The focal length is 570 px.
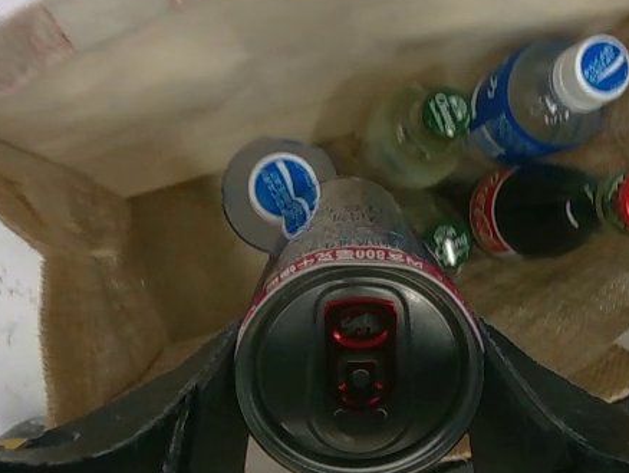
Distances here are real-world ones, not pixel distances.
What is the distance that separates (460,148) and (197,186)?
8.39 inches

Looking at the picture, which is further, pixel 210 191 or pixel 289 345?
pixel 210 191

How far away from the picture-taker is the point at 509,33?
292 mm

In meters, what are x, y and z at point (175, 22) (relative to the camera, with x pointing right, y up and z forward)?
(-0.053, 0.083, 0.227)

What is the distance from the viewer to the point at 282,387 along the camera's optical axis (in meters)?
0.112

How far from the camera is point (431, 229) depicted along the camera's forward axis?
28.6cm

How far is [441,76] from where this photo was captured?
13.81 inches

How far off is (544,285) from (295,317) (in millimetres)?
242

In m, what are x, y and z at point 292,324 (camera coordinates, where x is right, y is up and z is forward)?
(-0.004, -0.017, 0.110)

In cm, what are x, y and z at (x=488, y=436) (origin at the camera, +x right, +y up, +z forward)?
(3.4, -3.9, 10.6)

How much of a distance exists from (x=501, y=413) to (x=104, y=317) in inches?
8.17

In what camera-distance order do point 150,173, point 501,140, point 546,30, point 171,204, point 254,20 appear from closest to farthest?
1. point 254,20
2. point 546,30
3. point 501,140
4. point 150,173
5. point 171,204

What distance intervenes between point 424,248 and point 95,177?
0.281 meters

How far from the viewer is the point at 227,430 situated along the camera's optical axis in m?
0.106

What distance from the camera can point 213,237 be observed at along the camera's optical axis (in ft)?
1.448

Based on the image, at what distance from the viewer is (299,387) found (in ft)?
0.368

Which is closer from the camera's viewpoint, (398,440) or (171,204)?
(398,440)

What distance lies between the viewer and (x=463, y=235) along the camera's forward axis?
11.19 inches

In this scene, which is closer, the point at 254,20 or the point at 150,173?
the point at 254,20

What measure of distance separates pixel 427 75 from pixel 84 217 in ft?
0.704

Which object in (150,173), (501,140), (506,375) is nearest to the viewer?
(506,375)

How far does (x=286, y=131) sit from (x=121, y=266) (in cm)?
14.5

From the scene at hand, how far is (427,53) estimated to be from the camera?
1.054ft
